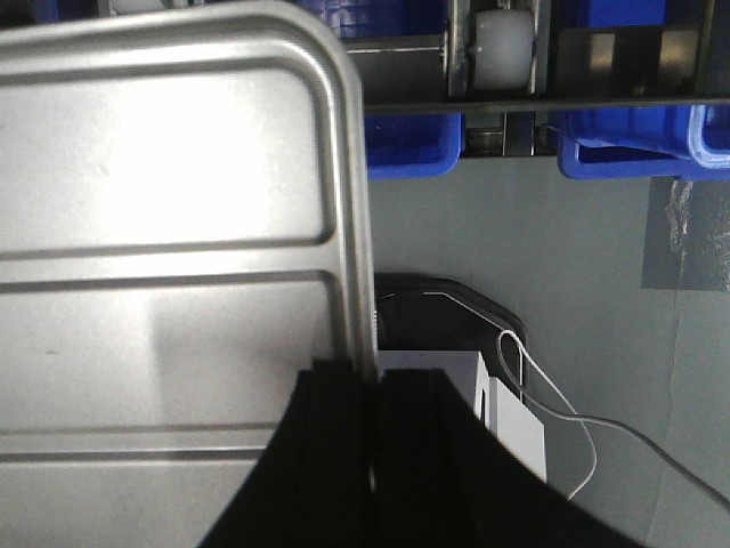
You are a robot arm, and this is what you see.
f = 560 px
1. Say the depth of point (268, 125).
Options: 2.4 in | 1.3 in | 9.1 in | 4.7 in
4.7 in
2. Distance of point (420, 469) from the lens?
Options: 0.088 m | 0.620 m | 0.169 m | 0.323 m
0.088 m
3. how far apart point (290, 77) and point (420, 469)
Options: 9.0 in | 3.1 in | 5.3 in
3.1 in
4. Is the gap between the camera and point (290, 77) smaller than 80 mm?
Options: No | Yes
No
